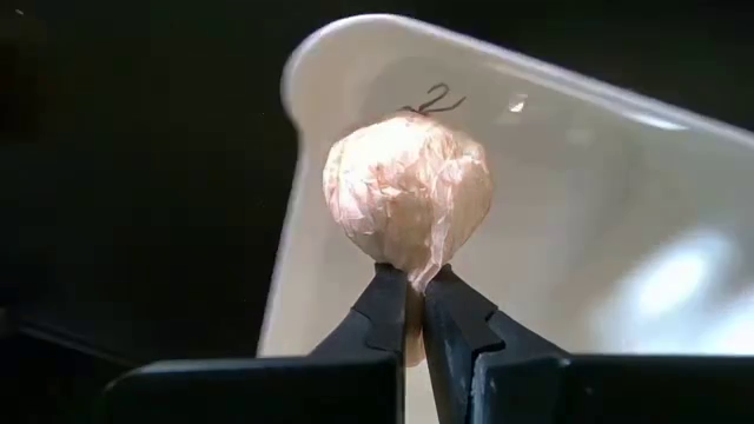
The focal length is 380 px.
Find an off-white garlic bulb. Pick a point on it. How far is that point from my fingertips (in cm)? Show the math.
Where the fingertips would meet: pixel (421, 277), depth: about 10.9 cm
Off-white garlic bulb: pixel (407, 180), depth: about 9.7 cm
Forward = object depth - fingertip depth = 9.7 - 10.9 = -1.2 cm
Right of the fingertips: about -0.5 cm
Down from the fingertips: about -2.7 cm
Distance = sqrt(forward^2 + right^2 + down^2) = sqrt((-1.2)^2 + (-0.5)^2 + (-2.7)^2) = 3.0 cm
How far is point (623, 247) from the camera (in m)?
0.17
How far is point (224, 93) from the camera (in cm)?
17.8
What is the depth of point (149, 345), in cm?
26.2
